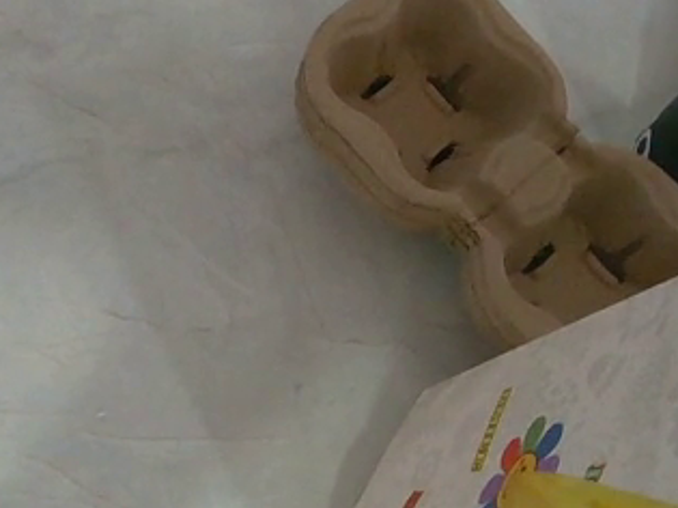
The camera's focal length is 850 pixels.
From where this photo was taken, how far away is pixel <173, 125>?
0.413 meters
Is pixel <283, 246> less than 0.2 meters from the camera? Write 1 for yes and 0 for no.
0
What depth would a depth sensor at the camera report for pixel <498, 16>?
0.387 meters
